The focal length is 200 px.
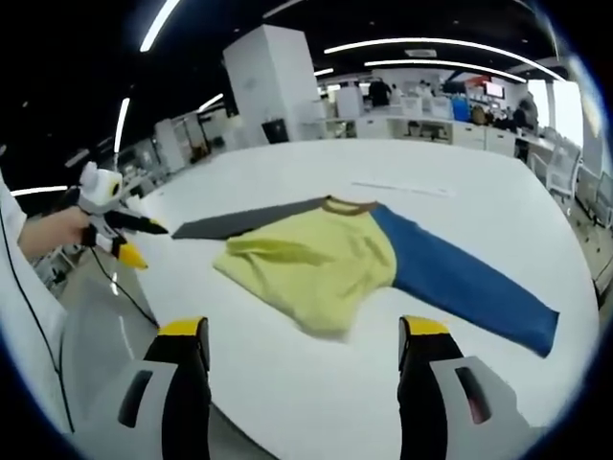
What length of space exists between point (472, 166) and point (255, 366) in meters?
0.841

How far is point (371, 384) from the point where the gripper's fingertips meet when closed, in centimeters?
12.3

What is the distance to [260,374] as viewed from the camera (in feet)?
0.626

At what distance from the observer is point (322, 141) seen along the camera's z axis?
1155mm

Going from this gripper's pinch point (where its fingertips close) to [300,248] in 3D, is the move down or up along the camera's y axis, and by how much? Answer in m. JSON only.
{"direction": "up", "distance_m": 0.025}

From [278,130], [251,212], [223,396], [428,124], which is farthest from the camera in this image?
[428,124]

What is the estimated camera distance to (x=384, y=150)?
771mm

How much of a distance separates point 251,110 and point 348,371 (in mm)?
3499

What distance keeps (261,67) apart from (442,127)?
11.451 feet

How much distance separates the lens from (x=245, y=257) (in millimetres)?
378

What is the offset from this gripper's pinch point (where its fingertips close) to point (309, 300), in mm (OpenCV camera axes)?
(-2, 40, 139)

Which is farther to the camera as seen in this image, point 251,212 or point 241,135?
point 241,135

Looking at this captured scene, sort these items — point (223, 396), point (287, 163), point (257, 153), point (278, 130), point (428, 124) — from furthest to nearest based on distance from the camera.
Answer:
point (428, 124) > point (278, 130) > point (257, 153) > point (287, 163) > point (223, 396)

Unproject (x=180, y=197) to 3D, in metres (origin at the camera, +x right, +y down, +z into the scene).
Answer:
(-0.627, -0.169, 0.897)

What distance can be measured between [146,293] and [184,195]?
68.7cm

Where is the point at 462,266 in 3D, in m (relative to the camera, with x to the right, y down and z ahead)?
(0.243, 0.055, 0.237)

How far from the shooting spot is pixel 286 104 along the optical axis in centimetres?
251.3

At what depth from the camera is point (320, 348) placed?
0.685 ft

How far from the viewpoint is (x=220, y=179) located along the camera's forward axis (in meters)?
0.949

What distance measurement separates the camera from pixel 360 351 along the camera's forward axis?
194mm

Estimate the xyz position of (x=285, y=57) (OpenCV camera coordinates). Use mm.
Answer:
(-259, -2635, 2235)

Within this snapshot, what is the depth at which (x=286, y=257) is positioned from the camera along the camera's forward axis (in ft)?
1.131

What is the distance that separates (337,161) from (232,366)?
0.742m

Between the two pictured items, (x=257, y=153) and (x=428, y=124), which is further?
(x=428, y=124)

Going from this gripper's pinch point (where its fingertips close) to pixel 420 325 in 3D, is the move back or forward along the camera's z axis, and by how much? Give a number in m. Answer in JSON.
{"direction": "back", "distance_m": 0.044}

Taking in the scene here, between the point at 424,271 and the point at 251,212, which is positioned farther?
the point at 251,212

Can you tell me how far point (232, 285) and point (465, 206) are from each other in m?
0.514
